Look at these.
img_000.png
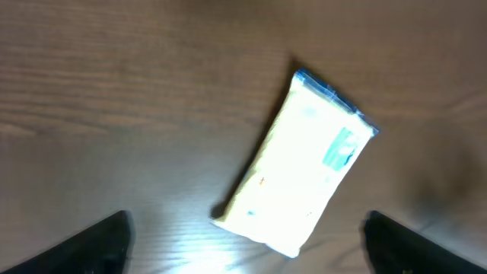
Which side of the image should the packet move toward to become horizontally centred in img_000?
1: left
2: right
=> 1
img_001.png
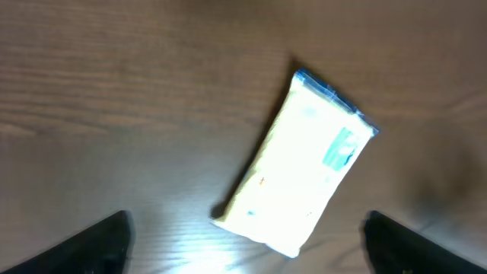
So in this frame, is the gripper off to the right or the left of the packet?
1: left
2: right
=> 1
